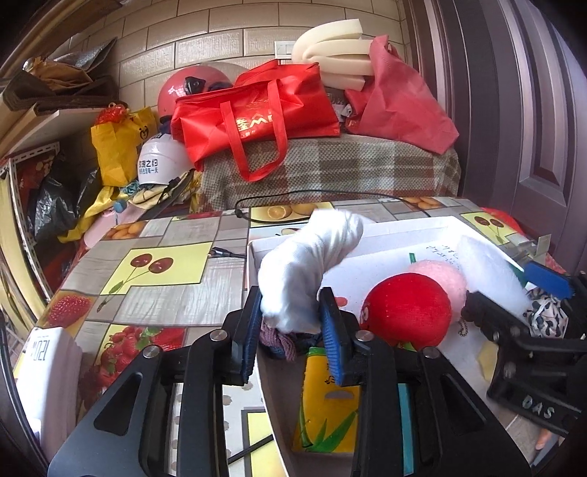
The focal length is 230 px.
Please tell me the depth of the point at <122, 140> as seen from the camera.
Answer:
48.4 centimetres
For this image, determine the depth of the point at <456, 280>.
Answer:
15.0 centimetres
how far is it the point at <456, 280> to the point at <292, 328>
Answer:
14.9 centimetres
ok so the point at <168, 144> and the point at <292, 328>, which one is further away from the camera in this shot
Answer:
the point at <168, 144>
the depth at the point at <190, 168>?
Answer:
59.9 centimetres
Range to the point at <292, 200>?
Answer:
55.0 centimetres
